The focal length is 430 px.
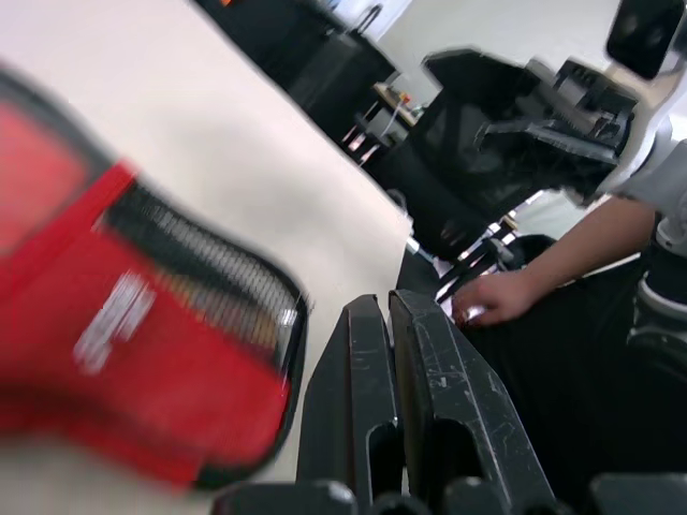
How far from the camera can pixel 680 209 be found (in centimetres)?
31.1

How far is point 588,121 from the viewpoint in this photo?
0.225m

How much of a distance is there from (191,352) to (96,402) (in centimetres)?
4.2

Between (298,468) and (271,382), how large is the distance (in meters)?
0.137

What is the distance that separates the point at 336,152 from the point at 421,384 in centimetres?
57.6

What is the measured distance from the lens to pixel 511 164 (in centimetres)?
23.4

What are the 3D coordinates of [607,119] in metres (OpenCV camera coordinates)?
(0.140, -0.075, 0.222)

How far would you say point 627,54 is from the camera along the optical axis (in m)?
0.225

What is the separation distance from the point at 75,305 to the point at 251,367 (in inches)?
2.97

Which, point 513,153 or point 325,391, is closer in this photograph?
point 325,391

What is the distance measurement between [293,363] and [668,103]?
0.240 meters

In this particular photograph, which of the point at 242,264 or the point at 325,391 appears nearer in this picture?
the point at 325,391

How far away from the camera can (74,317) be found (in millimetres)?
147

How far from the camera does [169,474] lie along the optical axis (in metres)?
0.142

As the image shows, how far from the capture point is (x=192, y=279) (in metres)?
0.207

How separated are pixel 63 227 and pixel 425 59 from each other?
7.89 inches

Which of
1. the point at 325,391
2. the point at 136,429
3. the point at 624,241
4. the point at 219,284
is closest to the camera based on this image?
the point at 325,391

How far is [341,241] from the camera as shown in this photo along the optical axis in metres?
0.395

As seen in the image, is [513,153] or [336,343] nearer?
[336,343]

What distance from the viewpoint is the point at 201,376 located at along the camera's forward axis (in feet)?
0.556

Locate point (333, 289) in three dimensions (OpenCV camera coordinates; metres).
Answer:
(-0.008, 0.022, 0.323)

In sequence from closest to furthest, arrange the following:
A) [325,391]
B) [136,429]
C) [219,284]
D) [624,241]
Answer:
[325,391] < [136,429] < [219,284] < [624,241]

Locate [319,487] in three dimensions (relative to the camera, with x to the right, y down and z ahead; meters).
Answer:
(-0.003, 0.028, 0.052)
